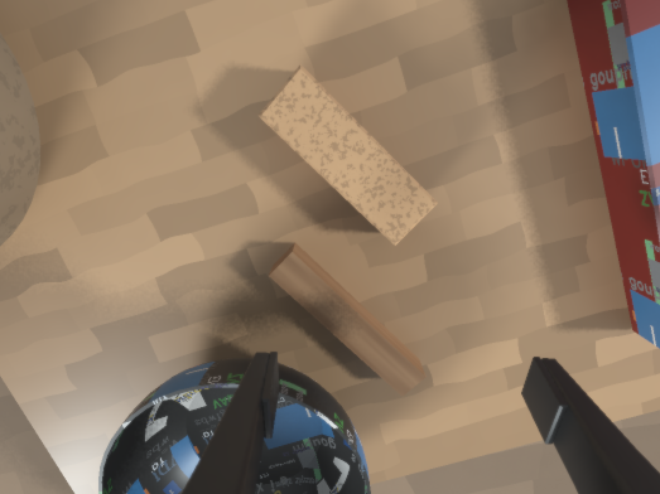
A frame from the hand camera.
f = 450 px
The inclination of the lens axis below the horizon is 76°.
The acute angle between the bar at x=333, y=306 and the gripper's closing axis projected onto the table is 44°.
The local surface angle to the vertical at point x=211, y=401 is 90°.
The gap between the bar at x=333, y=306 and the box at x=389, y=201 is 2.4 cm.
